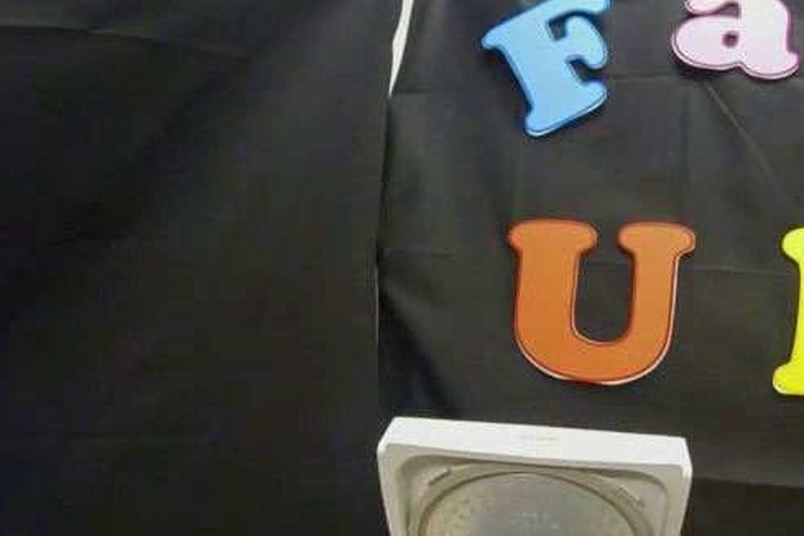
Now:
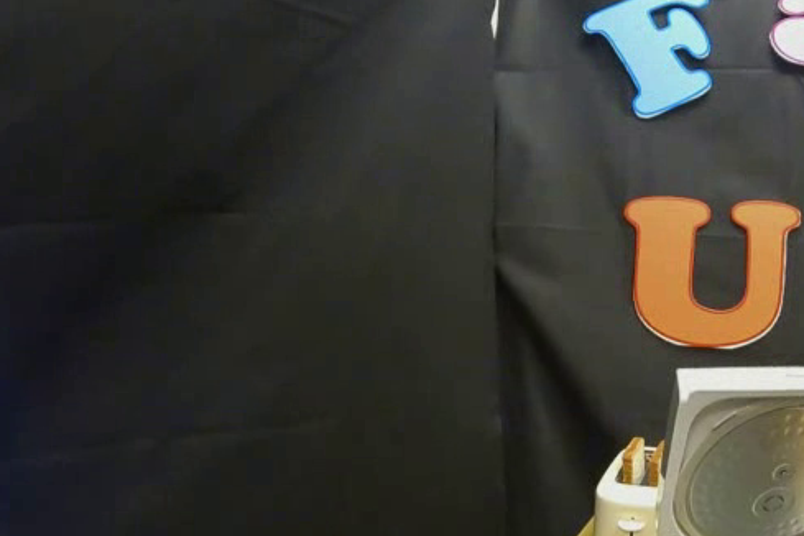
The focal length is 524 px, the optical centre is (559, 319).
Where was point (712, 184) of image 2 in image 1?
[602, 205]
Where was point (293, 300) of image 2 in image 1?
[169, 324]
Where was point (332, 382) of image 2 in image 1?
[207, 401]
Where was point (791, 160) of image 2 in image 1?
[690, 176]
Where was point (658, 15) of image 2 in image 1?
[556, 25]
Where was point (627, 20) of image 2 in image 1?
[524, 32]
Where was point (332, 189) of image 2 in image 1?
[210, 220]
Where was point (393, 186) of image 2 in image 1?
[272, 214]
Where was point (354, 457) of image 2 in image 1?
[230, 473]
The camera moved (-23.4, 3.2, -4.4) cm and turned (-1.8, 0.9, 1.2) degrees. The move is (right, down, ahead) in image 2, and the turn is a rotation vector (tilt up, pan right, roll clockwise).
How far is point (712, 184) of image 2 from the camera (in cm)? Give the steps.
In image 1: (602, 205)
Lens distortion: too large to triangulate
Depth by eye ~ 92.5 cm
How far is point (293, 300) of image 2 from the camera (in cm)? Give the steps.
In image 1: (169, 324)
Lens distortion: too large to triangulate
Depth by eye ~ 69.0 cm
